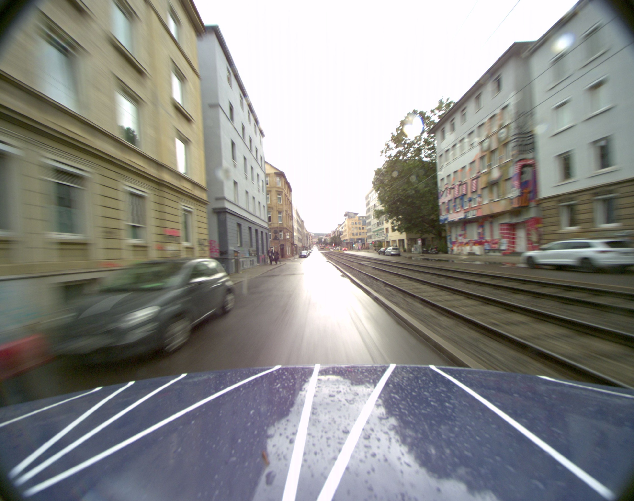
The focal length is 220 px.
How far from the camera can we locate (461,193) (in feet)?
86.8

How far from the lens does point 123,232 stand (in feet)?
24.1

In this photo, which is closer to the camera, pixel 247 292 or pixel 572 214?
pixel 247 292

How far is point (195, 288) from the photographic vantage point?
4076 millimetres

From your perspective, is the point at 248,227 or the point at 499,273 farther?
the point at 248,227

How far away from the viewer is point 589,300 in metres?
5.93

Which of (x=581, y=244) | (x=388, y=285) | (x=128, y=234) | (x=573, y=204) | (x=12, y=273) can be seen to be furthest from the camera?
(x=573, y=204)

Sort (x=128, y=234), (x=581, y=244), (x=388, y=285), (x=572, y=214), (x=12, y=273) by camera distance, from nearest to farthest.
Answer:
(x=12, y=273), (x=128, y=234), (x=388, y=285), (x=581, y=244), (x=572, y=214)

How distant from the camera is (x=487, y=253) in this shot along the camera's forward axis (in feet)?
81.1

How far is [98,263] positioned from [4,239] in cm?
190

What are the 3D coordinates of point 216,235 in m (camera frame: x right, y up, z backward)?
(-7.21, 1.23, -15.69)

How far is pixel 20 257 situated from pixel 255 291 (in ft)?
20.6

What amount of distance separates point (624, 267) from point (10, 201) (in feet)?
67.7

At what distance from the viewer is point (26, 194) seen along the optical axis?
16.1ft

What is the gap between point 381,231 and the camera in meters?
67.9

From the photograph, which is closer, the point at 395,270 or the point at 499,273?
the point at 499,273

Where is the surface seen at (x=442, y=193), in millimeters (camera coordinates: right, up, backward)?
(16973, 8128, -30347)

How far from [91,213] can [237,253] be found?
9820 mm

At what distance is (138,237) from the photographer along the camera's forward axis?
8.26m

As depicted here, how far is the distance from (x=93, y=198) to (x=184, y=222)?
16.9 feet

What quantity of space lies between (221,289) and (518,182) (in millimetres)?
24790

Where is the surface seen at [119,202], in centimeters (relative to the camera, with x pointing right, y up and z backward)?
(-647, 165, -726)

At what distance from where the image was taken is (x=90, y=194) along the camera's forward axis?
6318 millimetres
